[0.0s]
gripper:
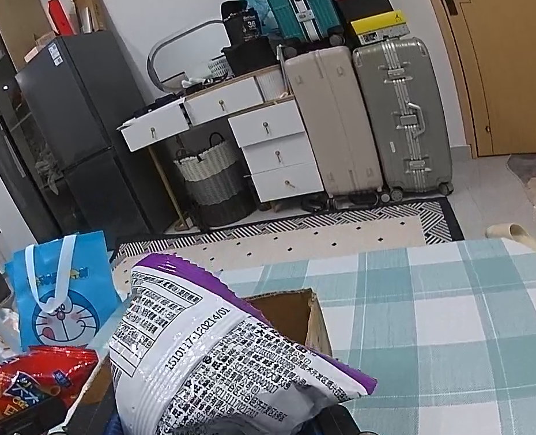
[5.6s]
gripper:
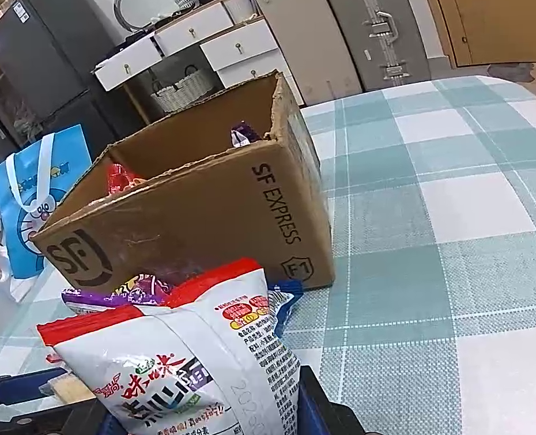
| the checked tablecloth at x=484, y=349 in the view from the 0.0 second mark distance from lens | 0.34 m |
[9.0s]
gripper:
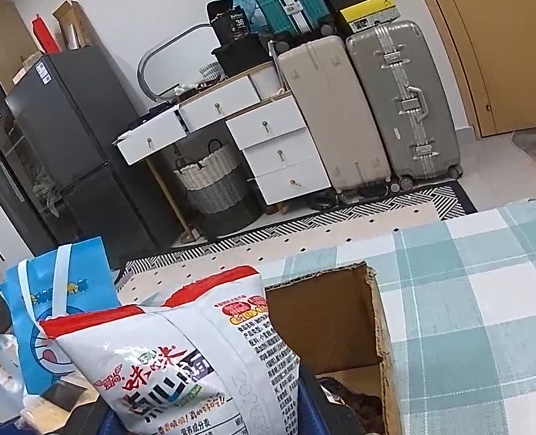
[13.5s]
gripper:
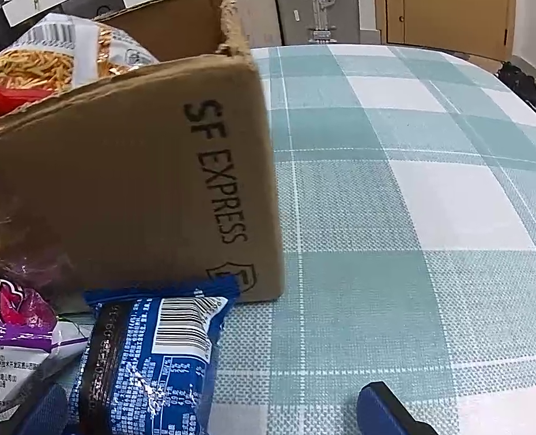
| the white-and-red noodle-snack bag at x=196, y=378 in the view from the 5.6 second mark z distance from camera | 0.09 m |
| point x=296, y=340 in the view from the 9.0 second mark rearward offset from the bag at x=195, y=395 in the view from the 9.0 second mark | 0.22 m |
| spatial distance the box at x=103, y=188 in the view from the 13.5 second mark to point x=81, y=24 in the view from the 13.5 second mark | 0.07 m |
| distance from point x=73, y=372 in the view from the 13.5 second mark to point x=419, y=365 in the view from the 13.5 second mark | 0.17 m |
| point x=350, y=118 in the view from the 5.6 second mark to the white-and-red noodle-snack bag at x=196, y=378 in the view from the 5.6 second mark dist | 0.48 m |
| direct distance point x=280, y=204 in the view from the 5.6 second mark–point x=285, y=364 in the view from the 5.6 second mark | 0.12 m |
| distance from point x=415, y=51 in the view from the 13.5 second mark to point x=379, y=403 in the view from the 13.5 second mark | 0.52 m |
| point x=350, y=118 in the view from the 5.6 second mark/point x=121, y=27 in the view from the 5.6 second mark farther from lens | Point x=121, y=27 in the view from the 5.6 second mark |
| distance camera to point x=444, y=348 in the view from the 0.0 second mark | 0.36 m |
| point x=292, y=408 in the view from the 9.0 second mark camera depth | 0.10 m |
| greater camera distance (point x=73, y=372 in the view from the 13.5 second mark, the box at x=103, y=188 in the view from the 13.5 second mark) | Point x=73, y=372 in the view from the 13.5 second mark |
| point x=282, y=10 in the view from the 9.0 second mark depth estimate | 1.77 m |
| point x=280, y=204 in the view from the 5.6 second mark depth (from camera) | 0.21 m |
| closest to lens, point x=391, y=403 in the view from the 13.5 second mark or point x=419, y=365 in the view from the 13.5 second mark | Point x=391, y=403 in the view from the 13.5 second mark |
